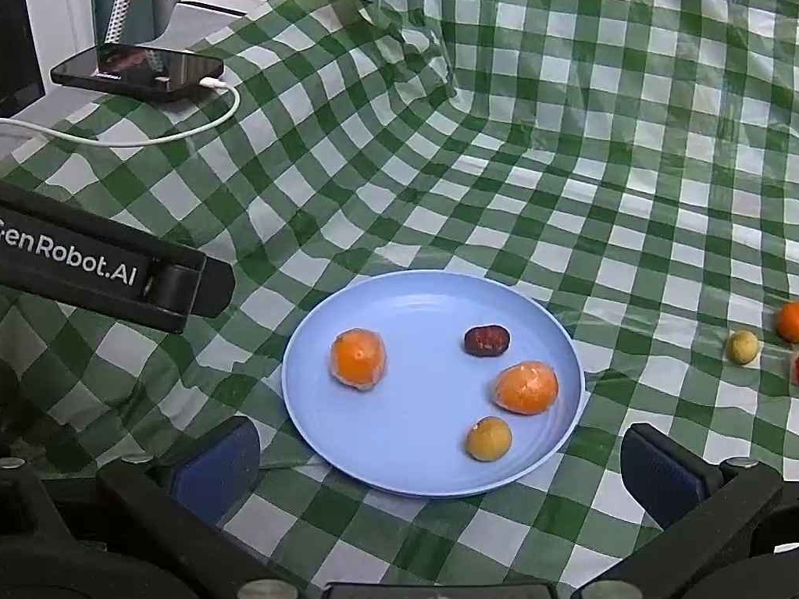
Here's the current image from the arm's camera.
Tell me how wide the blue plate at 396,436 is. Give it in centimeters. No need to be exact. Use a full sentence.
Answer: The real width of the blue plate at 396,436 is roughly 20 cm.
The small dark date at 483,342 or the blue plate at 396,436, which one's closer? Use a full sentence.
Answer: Of the blue plate at 396,436 and the small dark date at 483,342, nearest the camera position is the blue plate.
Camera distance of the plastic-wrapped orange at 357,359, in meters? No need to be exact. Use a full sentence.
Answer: The camera is separated from the plastic-wrapped orange at 357,359 by 0.37 m.
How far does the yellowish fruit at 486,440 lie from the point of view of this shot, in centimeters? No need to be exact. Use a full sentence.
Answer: The z-distance from the camera to the yellowish fruit at 486,440 is 34 cm.
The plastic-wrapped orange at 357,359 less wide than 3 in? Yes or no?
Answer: Yes.
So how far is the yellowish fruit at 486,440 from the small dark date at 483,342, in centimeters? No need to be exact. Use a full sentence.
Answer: The actual distance between the yellowish fruit at 486,440 and the small dark date at 483,342 is close to 9 cm.
